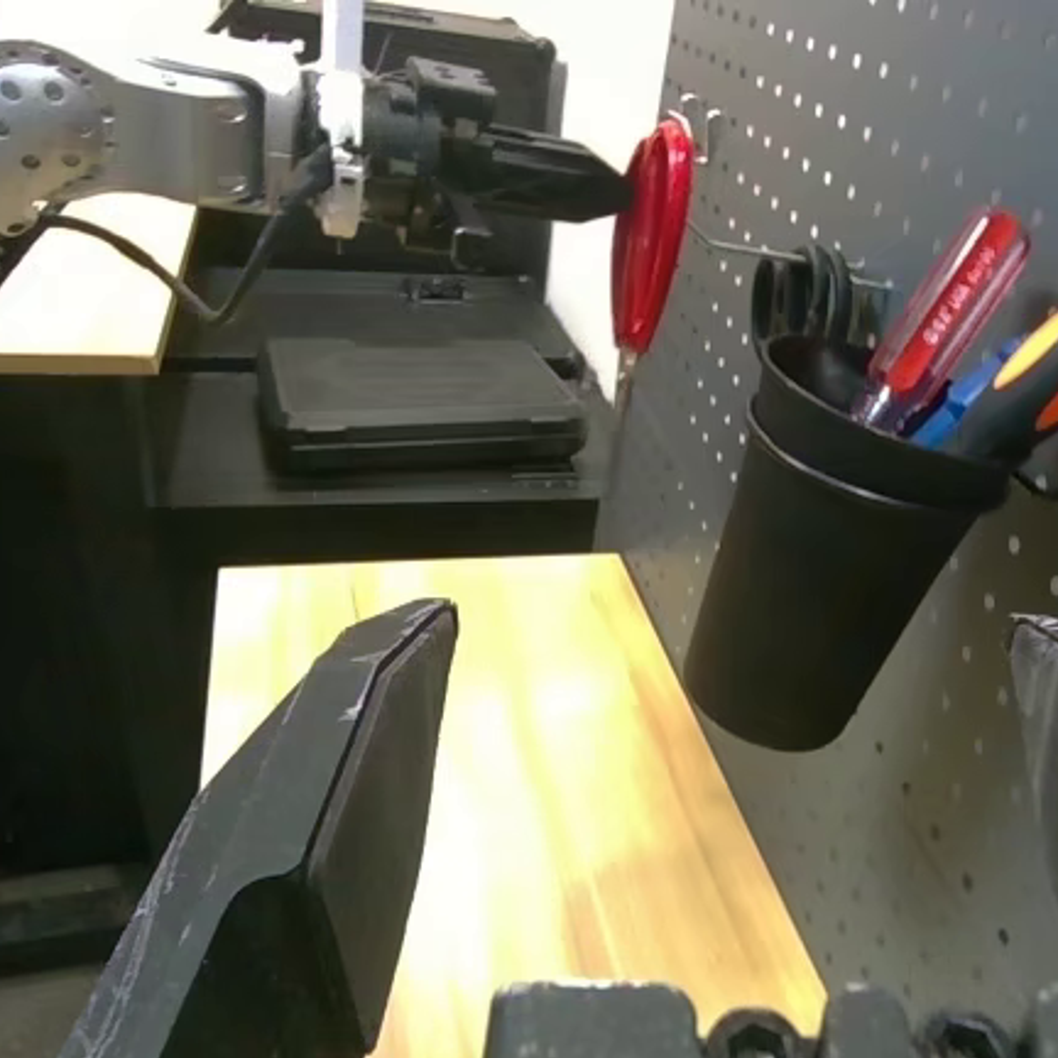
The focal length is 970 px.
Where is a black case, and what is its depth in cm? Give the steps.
Location: (351, 405)
Edge pixels: (260, 405), (579, 405)
Size in the image = 579 - 260 = 319 px
Physical size: about 33.8 cm
Depth = focal length * physical size / size in the image = 970 * 33.8 / 319 = 102.8 cm
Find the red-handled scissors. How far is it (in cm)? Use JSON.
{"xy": [650, 231], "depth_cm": 35.7}
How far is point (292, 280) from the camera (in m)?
1.41
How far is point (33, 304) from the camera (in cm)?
69.6
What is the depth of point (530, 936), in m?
0.48
